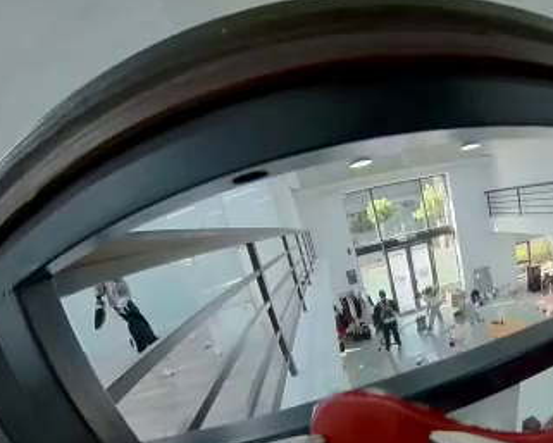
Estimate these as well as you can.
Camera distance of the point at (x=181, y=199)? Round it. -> 5 inches
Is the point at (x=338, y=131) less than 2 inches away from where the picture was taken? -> no
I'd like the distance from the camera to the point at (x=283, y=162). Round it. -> 5 inches
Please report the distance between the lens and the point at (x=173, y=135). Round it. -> 5 inches
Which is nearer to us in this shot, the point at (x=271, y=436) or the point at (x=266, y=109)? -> the point at (x=266, y=109)
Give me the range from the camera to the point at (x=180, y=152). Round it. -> 5 inches
